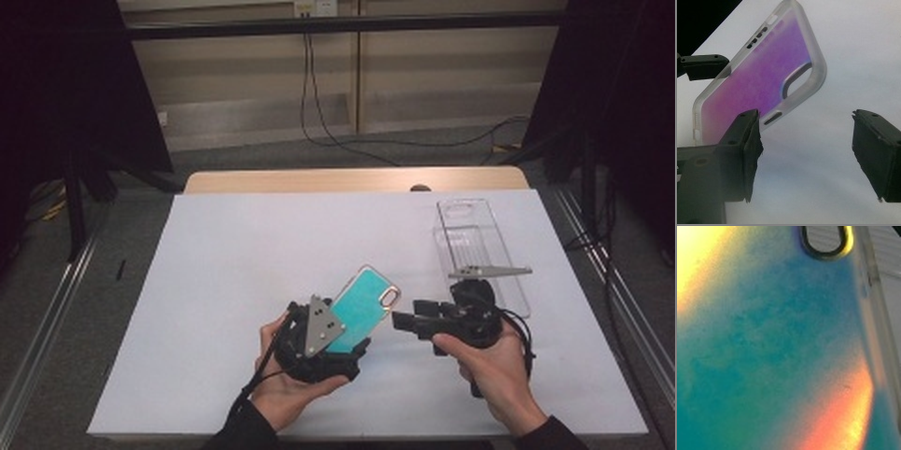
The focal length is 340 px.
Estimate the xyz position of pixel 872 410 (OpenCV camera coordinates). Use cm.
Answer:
(2.1, 1.9, 8.9)

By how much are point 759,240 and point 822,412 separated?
5.7cm

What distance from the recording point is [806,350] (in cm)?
9.5

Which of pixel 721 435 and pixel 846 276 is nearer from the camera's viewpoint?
pixel 721 435

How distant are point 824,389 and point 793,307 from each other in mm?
26

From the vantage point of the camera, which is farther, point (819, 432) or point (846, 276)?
point (846, 276)

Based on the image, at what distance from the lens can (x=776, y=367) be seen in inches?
3.61

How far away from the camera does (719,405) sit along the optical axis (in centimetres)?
8.5

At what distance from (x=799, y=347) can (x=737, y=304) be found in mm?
22

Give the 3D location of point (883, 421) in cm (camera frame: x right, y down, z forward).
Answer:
(2.4, 2.1, 8.8)

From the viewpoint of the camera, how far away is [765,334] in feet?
0.312

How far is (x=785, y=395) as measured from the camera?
89 millimetres

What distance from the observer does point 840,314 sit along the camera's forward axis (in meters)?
0.100

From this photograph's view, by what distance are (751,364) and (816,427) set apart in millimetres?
24

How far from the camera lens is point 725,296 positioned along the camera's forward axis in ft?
0.322

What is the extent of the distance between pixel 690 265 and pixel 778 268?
2.7cm

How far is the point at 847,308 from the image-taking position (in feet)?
0.333

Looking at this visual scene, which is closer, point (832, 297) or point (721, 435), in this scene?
point (721, 435)

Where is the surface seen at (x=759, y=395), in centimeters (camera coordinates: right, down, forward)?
(-0.8, 1.5, 8.8)

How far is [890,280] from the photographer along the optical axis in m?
0.283
